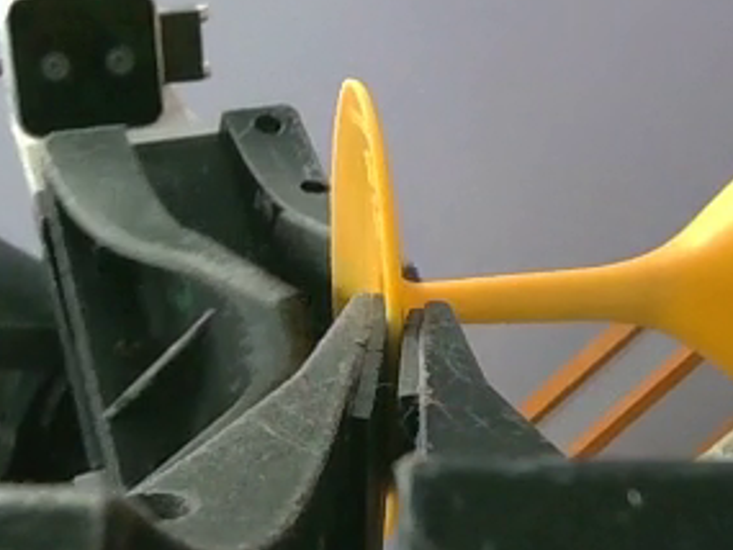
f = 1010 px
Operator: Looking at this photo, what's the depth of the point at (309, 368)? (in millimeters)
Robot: It's roughly 120 millimeters from the lens.
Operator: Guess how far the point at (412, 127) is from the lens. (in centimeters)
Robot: About 80.0 centimeters from the camera.
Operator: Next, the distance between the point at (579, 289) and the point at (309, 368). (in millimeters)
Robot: I get 70 millimeters.
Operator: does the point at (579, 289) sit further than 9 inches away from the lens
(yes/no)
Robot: No.
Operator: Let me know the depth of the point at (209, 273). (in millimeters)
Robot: 208 millimeters, roughly.
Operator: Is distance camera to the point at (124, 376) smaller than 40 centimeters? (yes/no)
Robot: Yes.
